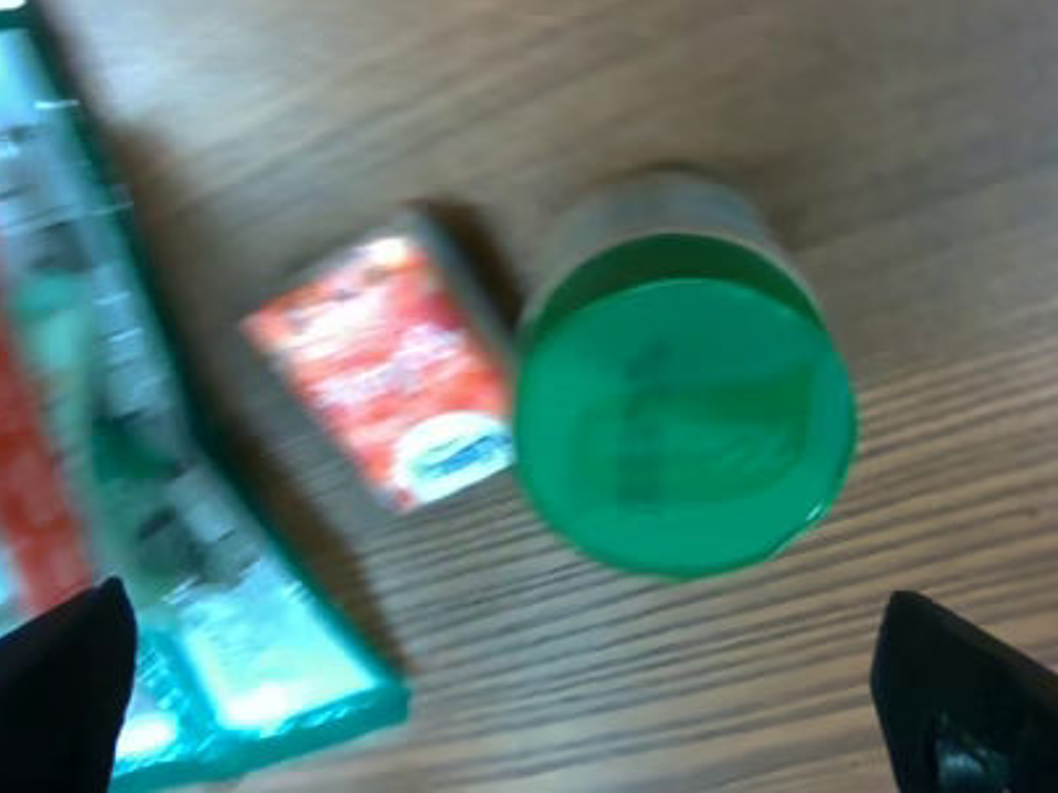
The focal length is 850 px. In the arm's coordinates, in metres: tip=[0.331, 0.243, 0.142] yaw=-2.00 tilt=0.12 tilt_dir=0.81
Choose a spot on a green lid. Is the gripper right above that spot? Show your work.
Green lid: pixel (683, 384)
Going straight down, the gripper lands at: (546, 369)
Error right in the image: about 0.025 m
Error up in the image: about -0.002 m
Image right, in the arm's axes = (cos(yaw), sin(yaw)) = (cos(-2.00), sin(-2.00)) = (-0.416, -0.909)
Image up, in the arm's axes = (-sin(yaw), cos(yaw)) = (0.909, -0.416)
Move = error right * image right + error up * image up = 0.025 * (-0.416, -0.909) + (-0.002) * (0.909, -0.416) = (-0.012, -0.022) m
Goal = tip + move = (0.331, 0.243) + (-0.012, -0.022) = (0.319, 0.221) m
Length of the move = sqrt((-0.012)^2 + (-0.022)^2) = 0.025 m
Lined up (within 0.02 m)? 0.025 >= 0.02, so no
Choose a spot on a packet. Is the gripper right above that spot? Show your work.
Packet: pixel (381, 337)
Going straight down, the gripper lands at: (546, 369)
Error right in the image: about -0.046 m
Error up in the image: about -0.021 m (measured in the arm's xy plane; from this camera angle, the point appears above the landing spot)
Image right, in the arm's axes = (cos(yaw), sin(yaw)) = (cos(-2.00), sin(-2.00)) = (-0.416, -0.909)
Image up, in the arm's axes = (-sin(yaw), cos(yaw)) = (0.909, -0.416)
Move = error right * image right + error up * image up = -0.046 * (-0.416, -0.909) + (-0.021) * (0.909, -0.416) = (0.000, 0.051) m
Goal = tip + move = (0.331, 0.243) + (0.000, 0.051) = (0.331, 0.294) m
Length of the move = sqrt(0.000^2 + 0.051^2) = 0.051 m
Lined up (within 0.02 m)? 0.051 >= 0.02, so no
